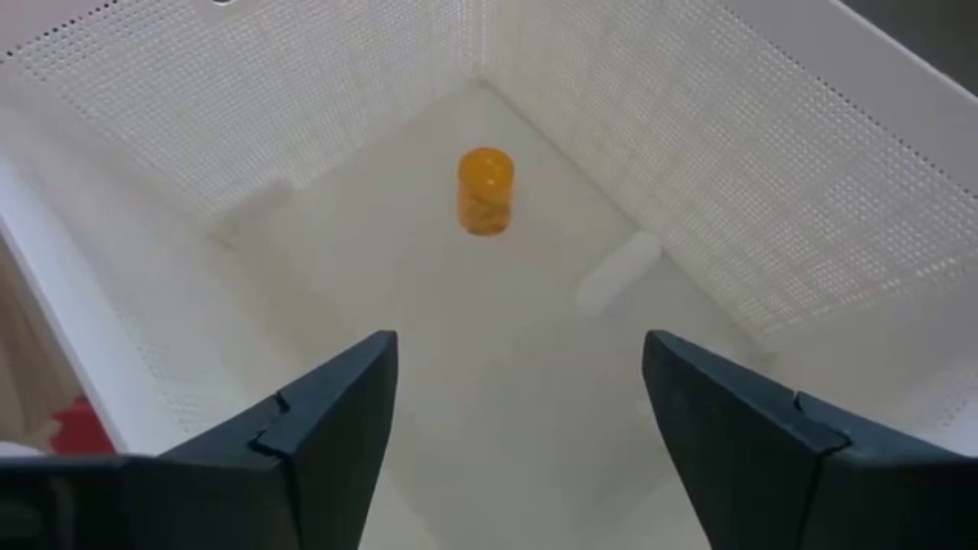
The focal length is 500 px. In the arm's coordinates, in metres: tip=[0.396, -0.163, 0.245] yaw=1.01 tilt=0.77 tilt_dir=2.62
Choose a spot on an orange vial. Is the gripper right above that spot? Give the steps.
Orange vial: pixel (486, 168)
Spot straight below the gripper: (516, 443)
Error right in the picture ≈ -0.018 m
Error up in the picture ≈ 0.161 m
Picture right, in the arm's axes = (cos(yaw), sin(yaw)) = (cos(1.01), sin(1.01)) = (0.532, 0.847)
Picture up, in the arm's axes = (-sin(yaw), cos(yaw)) = (-0.847, 0.532)
Move = error right · picture right + error up · picture up = -0.018 · (0.532, 0.847) + 0.161 · (-0.847, 0.532) = (-0.146, 0.070) m
Goal = tip + move = (0.396, -0.163) + (-0.146, 0.070) = (0.250, -0.093) m
Length of the move = √((-0.146)² + 0.070²) = 0.162 m
Lined up (within 0.02 m)? 0.162 ≥ 0.02, so no
